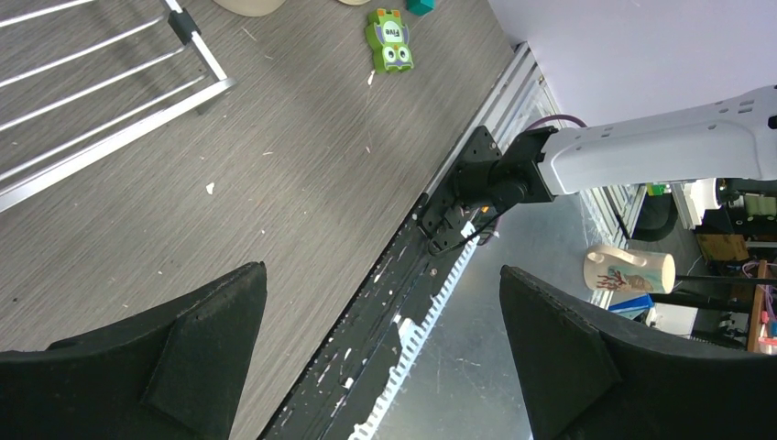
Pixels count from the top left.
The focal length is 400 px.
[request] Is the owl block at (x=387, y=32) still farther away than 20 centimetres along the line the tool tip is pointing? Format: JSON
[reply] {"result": true}
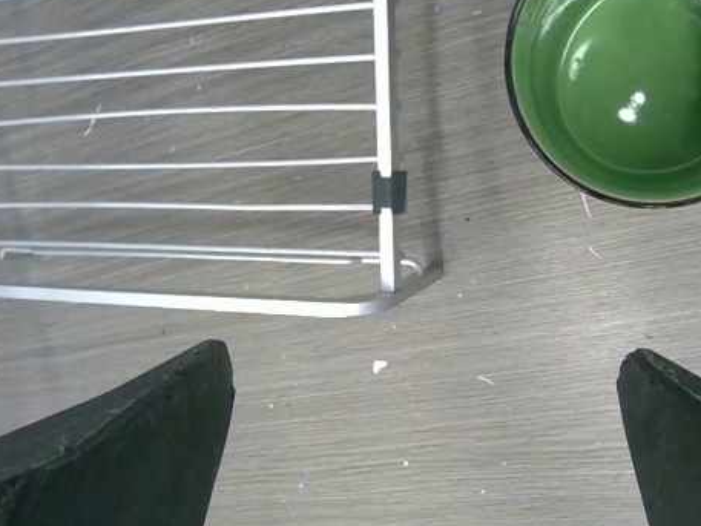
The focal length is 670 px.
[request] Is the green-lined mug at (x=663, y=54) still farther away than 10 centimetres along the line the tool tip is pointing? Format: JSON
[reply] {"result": true}
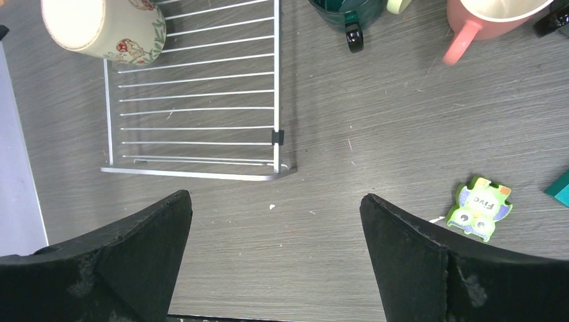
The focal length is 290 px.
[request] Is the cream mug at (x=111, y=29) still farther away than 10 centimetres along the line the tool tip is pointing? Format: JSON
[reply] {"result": true}
